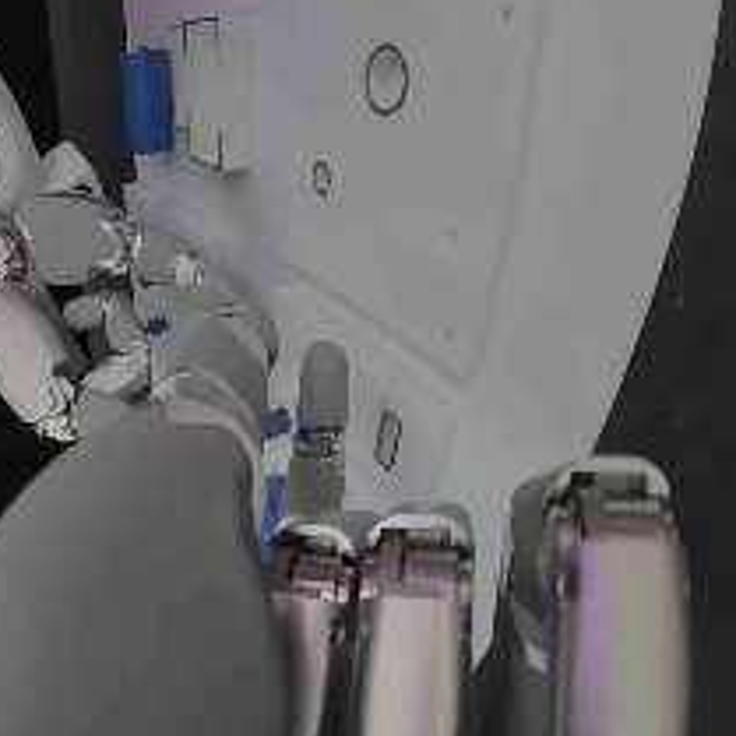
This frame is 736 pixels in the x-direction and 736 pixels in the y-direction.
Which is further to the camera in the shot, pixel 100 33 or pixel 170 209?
pixel 100 33

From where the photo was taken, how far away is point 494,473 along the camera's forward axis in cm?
18.4

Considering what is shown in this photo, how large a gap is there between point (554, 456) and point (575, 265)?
0.051 m

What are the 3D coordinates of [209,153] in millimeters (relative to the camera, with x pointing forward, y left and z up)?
(244, 80, 96)

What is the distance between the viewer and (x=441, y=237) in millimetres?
172

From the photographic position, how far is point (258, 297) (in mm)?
273

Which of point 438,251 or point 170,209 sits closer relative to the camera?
point 438,251

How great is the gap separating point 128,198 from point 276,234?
0.189 m

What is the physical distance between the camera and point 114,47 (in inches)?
14.20

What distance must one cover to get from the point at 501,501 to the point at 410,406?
1.88 inches

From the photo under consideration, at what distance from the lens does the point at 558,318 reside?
154 millimetres

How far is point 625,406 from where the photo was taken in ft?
0.481

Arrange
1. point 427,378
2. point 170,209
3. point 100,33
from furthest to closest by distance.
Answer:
1. point 100,33
2. point 170,209
3. point 427,378

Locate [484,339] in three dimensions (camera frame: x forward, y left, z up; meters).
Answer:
(0.175, -0.042, 0.009)

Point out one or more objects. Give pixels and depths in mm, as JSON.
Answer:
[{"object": "board", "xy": [522, 79], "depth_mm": 141}]

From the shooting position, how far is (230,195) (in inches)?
10.66

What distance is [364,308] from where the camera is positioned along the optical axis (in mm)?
207

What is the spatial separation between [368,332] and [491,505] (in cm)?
7.9
